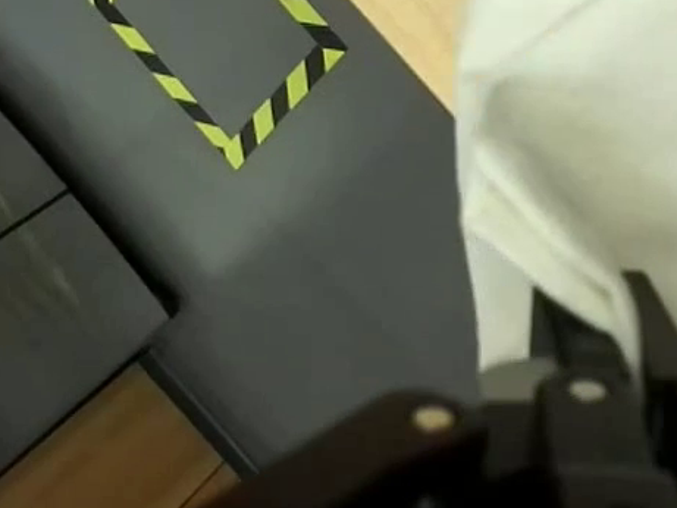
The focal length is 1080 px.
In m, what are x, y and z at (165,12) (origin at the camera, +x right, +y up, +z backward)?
(-0.359, 0.504, -2.260)

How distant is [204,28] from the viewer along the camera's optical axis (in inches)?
87.38

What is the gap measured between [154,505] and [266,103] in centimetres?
105.9

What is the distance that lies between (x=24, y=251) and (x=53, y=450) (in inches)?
18.41

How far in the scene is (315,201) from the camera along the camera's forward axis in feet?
7.633

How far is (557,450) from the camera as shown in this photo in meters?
0.113

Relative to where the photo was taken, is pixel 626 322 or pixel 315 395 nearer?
pixel 626 322

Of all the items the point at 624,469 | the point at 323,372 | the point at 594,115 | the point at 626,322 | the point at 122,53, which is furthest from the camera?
the point at 323,372

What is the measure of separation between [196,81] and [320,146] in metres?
0.325

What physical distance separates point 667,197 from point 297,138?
208.0 centimetres

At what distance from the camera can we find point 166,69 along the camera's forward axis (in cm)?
235.3

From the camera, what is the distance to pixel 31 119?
8.961ft

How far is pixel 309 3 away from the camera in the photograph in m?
2.014

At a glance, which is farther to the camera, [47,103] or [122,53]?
[47,103]

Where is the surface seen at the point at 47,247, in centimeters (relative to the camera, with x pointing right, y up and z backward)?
(-68.2, 1.7, -258.9)

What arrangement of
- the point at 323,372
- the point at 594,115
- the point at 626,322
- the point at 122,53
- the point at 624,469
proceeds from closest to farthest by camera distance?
the point at 624,469 → the point at 626,322 → the point at 594,115 → the point at 122,53 → the point at 323,372

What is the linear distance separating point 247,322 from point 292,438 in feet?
1.171

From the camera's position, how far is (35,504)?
249.1 centimetres

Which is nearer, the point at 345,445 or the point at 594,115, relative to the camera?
the point at 345,445

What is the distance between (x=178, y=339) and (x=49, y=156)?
1.885 feet

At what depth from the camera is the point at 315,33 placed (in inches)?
80.66

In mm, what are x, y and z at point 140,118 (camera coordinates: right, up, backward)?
(-453, 313, -2500)

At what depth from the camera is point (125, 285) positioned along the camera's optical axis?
105.88 inches
